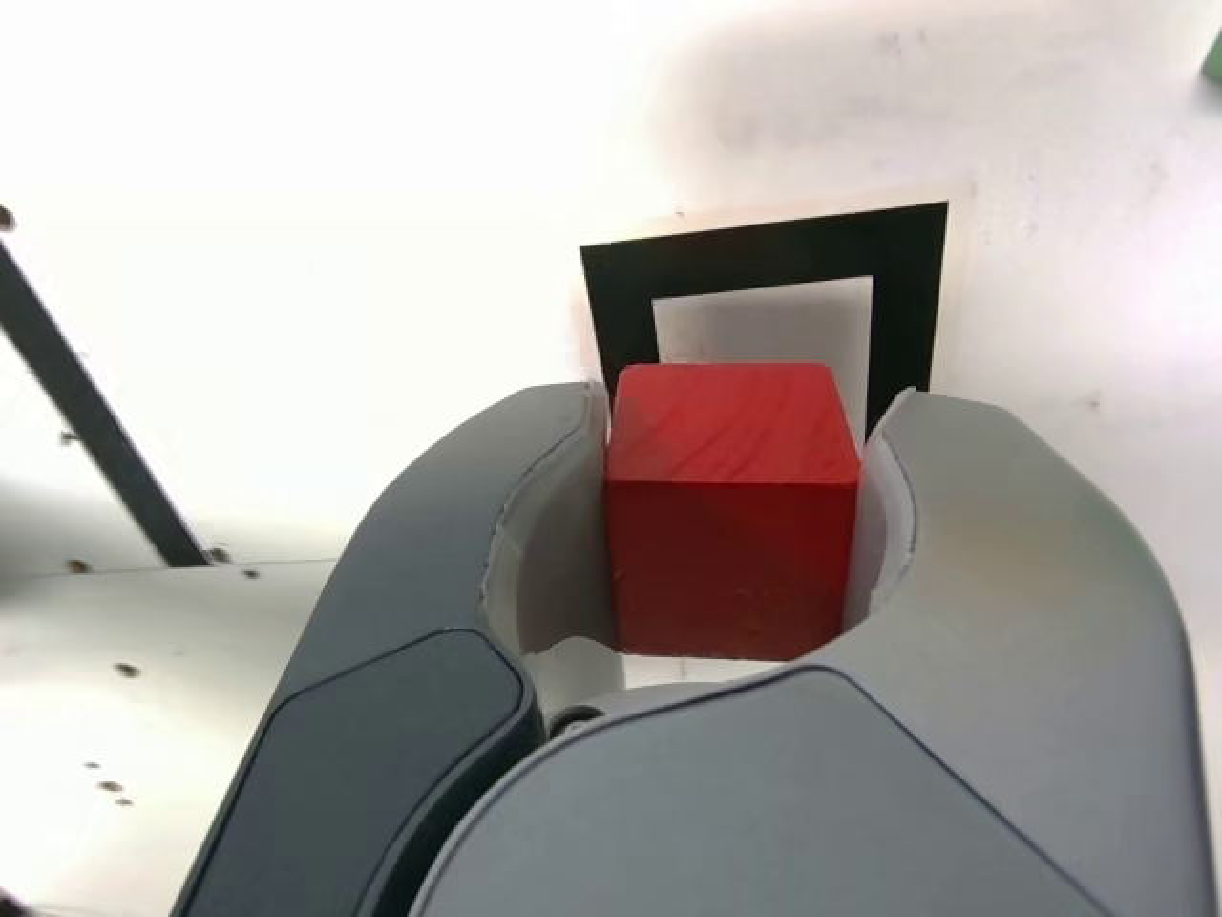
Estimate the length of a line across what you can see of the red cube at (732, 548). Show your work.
Physical size: about 5.2 cm
Edge pixels: (732, 363), (732, 658)
Apparent size = 658 - 363 = 295 px
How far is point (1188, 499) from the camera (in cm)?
23.8
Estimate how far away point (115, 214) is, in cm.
21.1
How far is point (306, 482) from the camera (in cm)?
26.4
